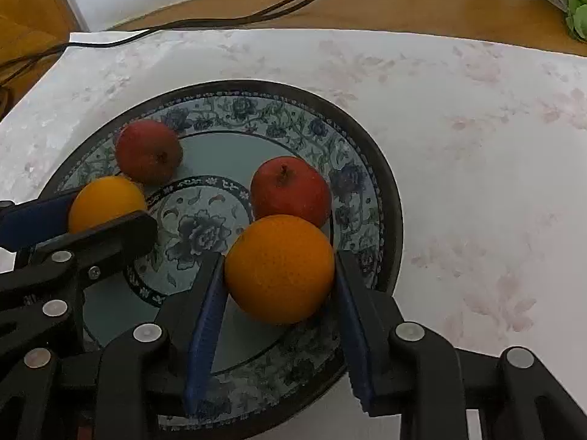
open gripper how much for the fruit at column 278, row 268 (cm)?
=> 3.1 centimeters
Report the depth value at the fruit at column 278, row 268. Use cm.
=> 10.3 centimeters
